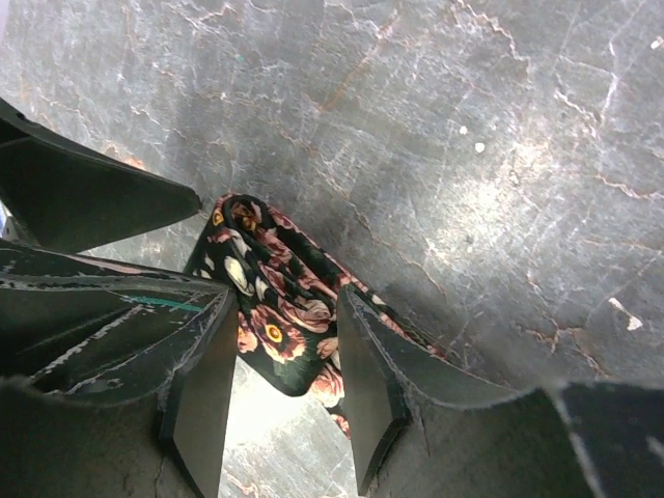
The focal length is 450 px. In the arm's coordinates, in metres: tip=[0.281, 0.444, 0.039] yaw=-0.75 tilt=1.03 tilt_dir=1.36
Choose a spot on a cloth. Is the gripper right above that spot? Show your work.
Cloth: at (255, 253)
Where the gripper would land: (317, 294)
Error right in the picture ≈ -0.018 m
Error up in the picture ≈ 0.015 m
Picture right, in the arm's axes = (cos(yaw), sin(yaw)) = (cos(-0.75), sin(-0.75)) = (0.732, -0.682)
Picture up, in the arm's axes = (-sin(yaw), cos(yaw)) = (0.682, 0.732)
Move = error right × picture right + error up × picture up = -0.018 × (0.732, -0.682) + 0.015 × (0.682, 0.732) = (-0.003, 0.023) m
Goal = tip + move = (0.281, 0.444) + (-0.003, 0.023) = (0.278, 0.467) m
Distance to move = √((-0.003)² + 0.023²) = 0.023 m
Lined up (within 0.02 m)? 0.023 ≥ 0.02, so no
